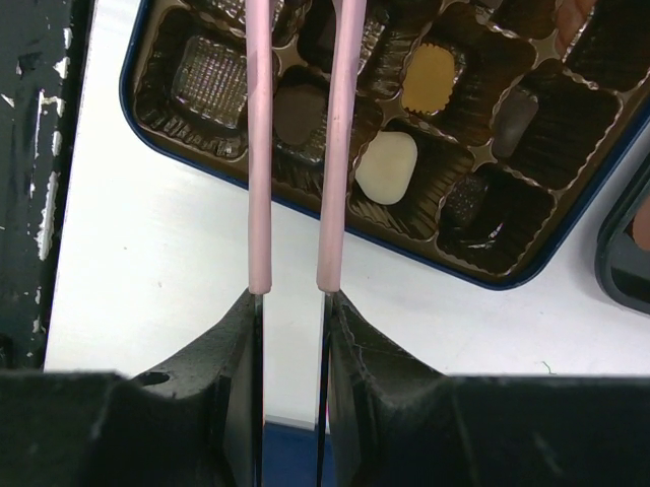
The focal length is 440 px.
(1) Would a gripper starting at the right edge of the image have more or less risk of hitting the dark tray at (634, 271) than one at the left edge?
Solution: more
(2) If the two vertical halves of the frame changed places, would the part of the dark tray at (634, 271) be found to the left of the centre line?
Solution: yes
